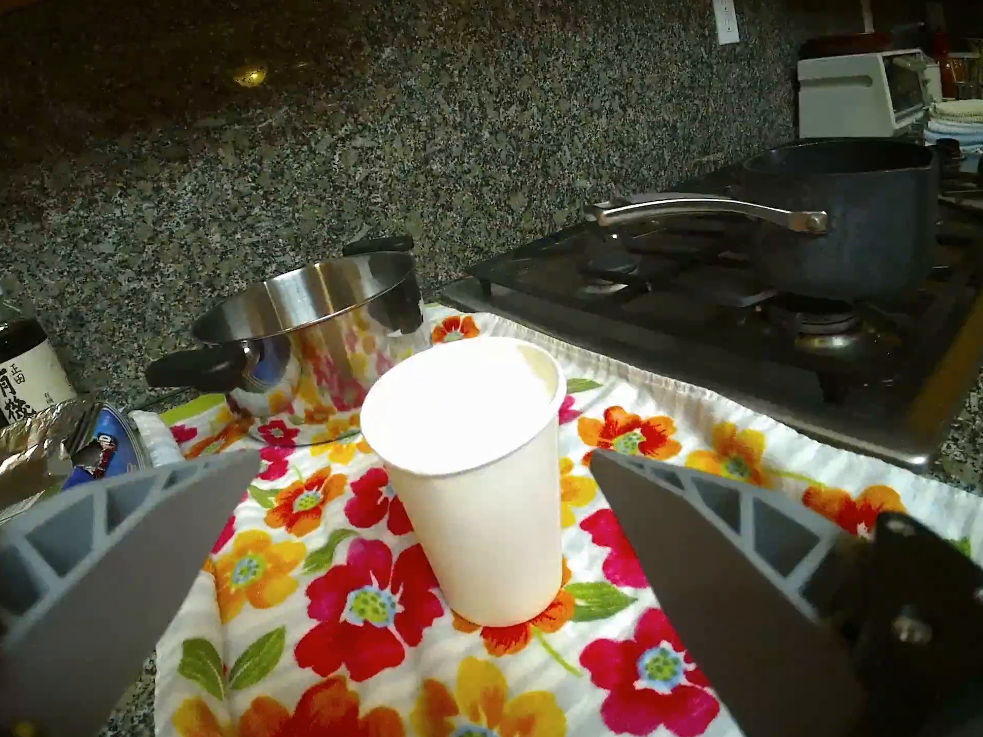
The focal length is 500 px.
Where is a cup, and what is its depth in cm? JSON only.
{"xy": [457, 421], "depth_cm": 22.8}
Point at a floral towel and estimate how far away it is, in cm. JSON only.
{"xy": [324, 698], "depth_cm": 19.6}
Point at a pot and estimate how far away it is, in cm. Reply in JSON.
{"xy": [297, 346], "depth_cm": 33.6}
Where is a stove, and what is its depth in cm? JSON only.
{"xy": [874, 378], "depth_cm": 25.4}
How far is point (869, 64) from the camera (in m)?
0.824
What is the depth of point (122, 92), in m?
0.487
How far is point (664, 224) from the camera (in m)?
0.628
